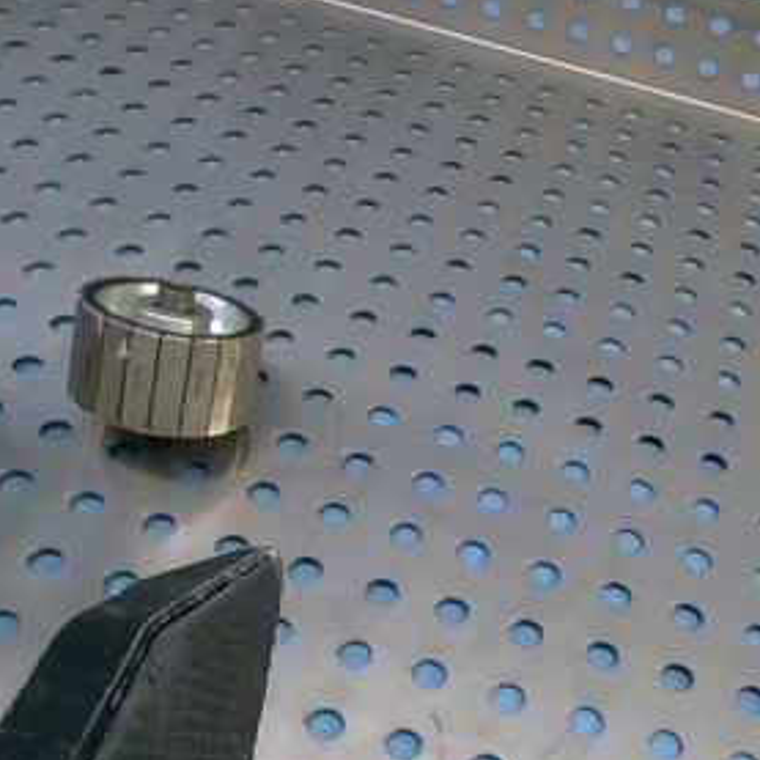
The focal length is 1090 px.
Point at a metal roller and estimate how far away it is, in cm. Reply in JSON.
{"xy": [168, 352], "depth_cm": 21.3}
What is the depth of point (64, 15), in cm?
33.2
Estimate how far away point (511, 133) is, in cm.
33.0
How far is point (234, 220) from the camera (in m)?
0.277
